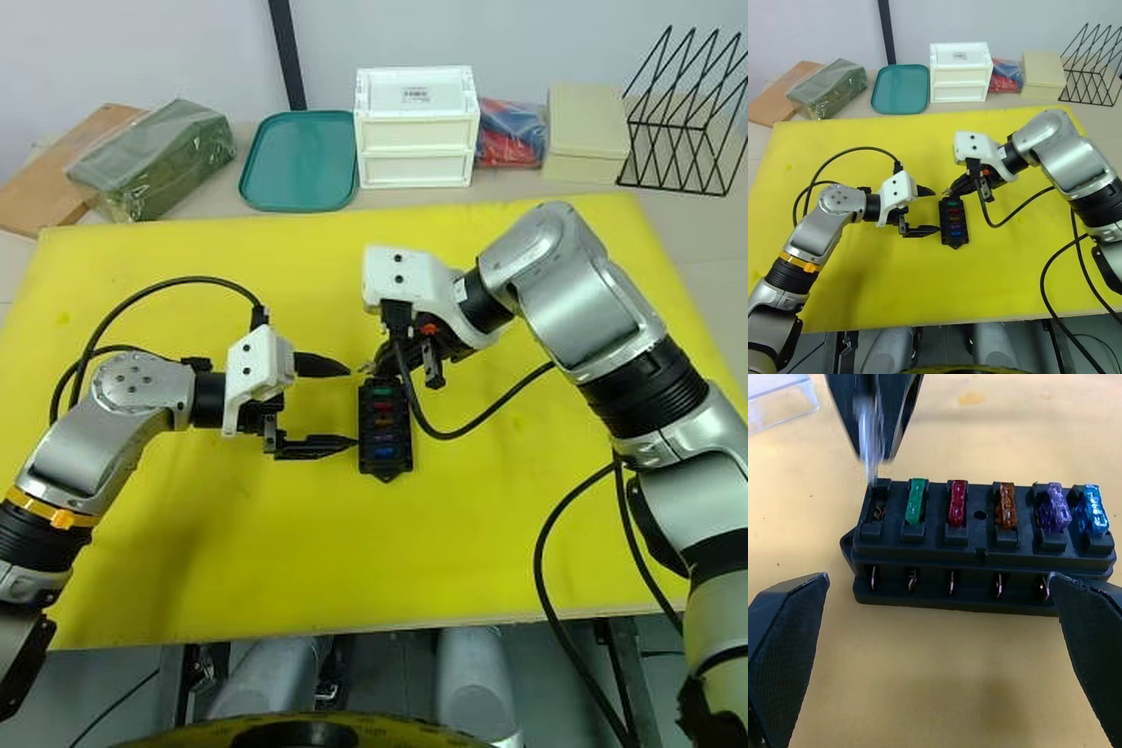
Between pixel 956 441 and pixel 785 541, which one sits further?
pixel 956 441

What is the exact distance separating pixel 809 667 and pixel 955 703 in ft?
0.164

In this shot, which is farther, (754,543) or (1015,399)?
(1015,399)

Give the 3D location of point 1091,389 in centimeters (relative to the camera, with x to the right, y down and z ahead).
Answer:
(10.7, -11.8, 22.5)

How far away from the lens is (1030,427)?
199 millimetres

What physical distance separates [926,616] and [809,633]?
5.4cm

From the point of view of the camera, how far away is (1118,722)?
72 mm

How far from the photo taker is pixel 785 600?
0.227 feet

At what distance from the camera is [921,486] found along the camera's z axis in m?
0.126

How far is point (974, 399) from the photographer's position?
221 millimetres

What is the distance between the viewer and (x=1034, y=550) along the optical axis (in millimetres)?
116

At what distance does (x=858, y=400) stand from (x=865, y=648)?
0.083 meters

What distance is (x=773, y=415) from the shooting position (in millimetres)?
207

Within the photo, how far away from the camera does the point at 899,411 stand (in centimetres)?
9.0

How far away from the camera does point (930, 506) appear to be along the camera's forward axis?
126 mm

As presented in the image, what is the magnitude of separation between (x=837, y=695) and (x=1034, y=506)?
0.100 metres

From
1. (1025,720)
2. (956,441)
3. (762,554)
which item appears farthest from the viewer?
(956,441)

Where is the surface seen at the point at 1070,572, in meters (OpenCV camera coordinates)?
(0.048, 0.004, 0.119)

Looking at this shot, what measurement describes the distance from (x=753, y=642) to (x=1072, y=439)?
19.6 centimetres

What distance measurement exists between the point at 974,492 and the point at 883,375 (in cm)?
6.0

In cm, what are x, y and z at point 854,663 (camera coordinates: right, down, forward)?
(-2.9, 3.7, 11.3)

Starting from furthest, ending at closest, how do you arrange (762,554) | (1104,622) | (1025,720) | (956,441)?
(956,441) → (762,554) → (1025,720) → (1104,622)

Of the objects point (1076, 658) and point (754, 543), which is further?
point (754, 543)
